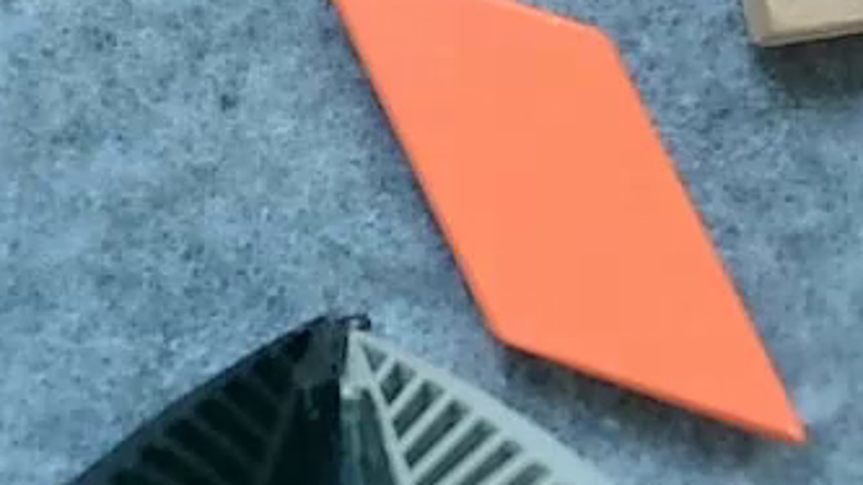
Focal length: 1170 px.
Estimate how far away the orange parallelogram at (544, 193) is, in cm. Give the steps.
True size ≈ 2.5 cm
Endpoints: (446, 243), (659, 136)
Apparent size = √((659 − 446)² + (243 − 136)²) = 238 px
Depth = focal length × true size ÷ apparent size = 1170 × 2.5 ÷ 238 = 12.3 cm
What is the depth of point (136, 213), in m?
0.134
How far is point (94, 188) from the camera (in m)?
0.134
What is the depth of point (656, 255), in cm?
12.2
